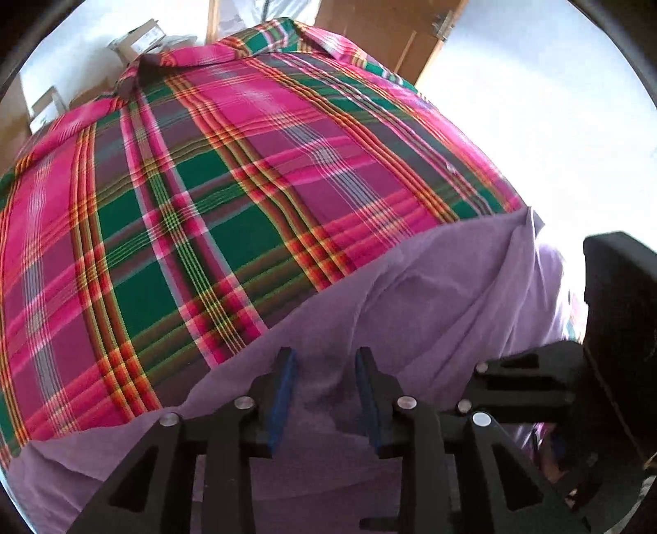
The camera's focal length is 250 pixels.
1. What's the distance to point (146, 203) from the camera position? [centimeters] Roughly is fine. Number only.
15
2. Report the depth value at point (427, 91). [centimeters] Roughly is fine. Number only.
105
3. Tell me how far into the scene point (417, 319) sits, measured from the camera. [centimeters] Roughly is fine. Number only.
15
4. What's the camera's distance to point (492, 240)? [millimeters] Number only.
195
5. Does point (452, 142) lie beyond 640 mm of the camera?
no
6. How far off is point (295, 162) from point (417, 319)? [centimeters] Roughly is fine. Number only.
15
